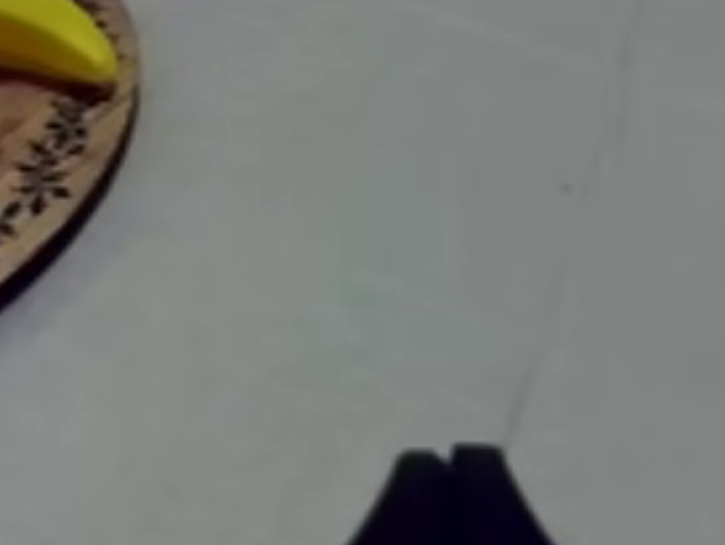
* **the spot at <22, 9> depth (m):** 0.362
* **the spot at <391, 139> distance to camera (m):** 0.400
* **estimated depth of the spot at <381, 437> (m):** 0.308
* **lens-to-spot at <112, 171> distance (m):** 0.365
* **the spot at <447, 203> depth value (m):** 0.380
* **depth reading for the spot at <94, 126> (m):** 0.366
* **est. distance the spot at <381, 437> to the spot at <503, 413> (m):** 0.041
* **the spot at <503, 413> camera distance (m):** 0.321
